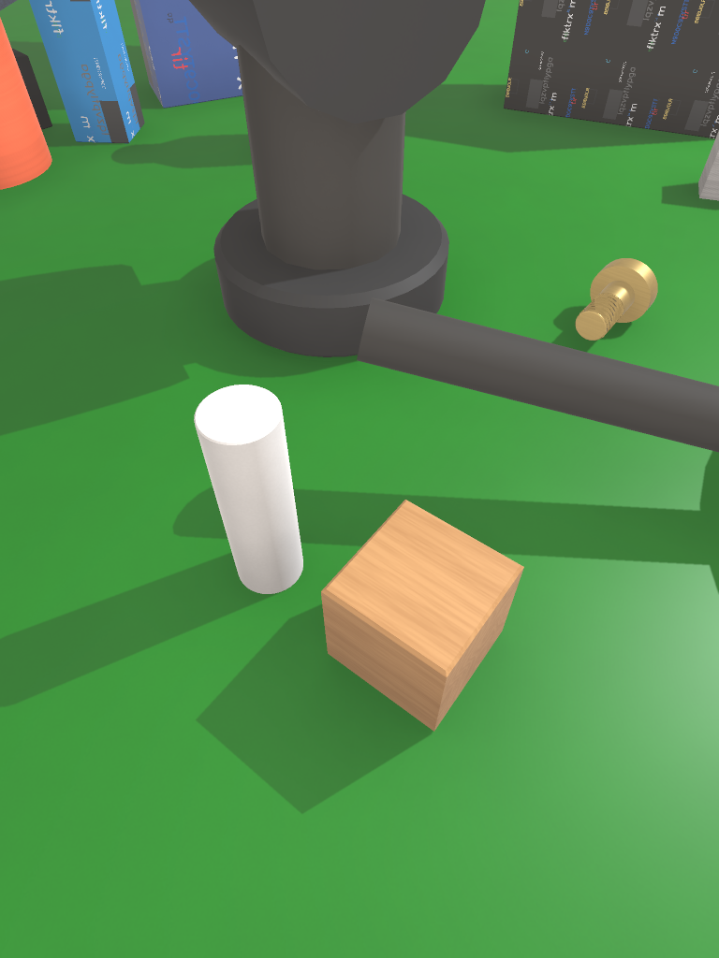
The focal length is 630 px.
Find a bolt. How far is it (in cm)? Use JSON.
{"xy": [617, 297], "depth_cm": 30.4}
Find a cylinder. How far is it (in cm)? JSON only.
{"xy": [253, 484], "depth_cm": 18.0}
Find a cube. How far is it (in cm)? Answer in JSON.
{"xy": [418, 610], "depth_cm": 17.5}
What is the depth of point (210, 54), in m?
0.511
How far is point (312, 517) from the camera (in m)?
0.248
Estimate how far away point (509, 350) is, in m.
0.211
